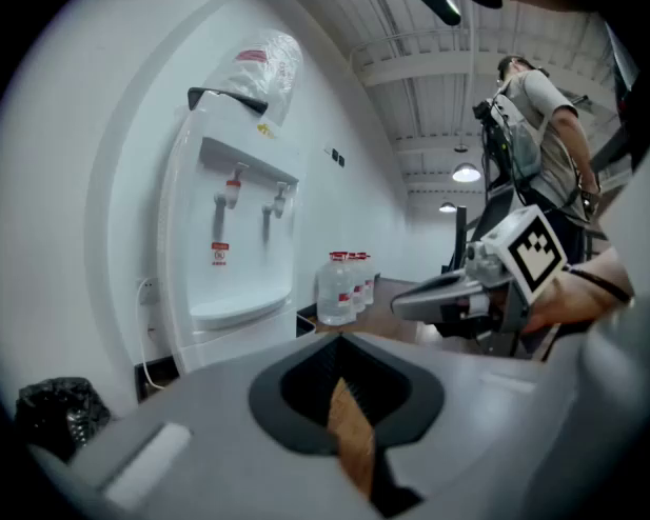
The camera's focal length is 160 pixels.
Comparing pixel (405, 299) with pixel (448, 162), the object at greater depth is pixel (448, 162).
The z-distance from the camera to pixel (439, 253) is 327 centimetres.
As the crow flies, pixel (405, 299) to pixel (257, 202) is 34 centimetres.
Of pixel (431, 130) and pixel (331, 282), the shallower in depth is pixel (331, 282).
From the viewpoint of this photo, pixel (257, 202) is 33 centimetres away.
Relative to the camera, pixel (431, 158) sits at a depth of 233 centimetres.
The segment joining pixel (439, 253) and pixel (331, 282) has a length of 349 centimetres.
